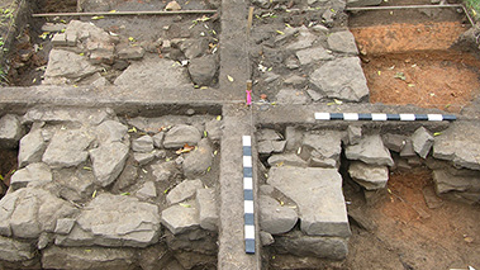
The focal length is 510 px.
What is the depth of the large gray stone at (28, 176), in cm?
416.0
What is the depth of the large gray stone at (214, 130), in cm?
448.8
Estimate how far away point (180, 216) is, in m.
3.863
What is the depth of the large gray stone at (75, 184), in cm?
414.8
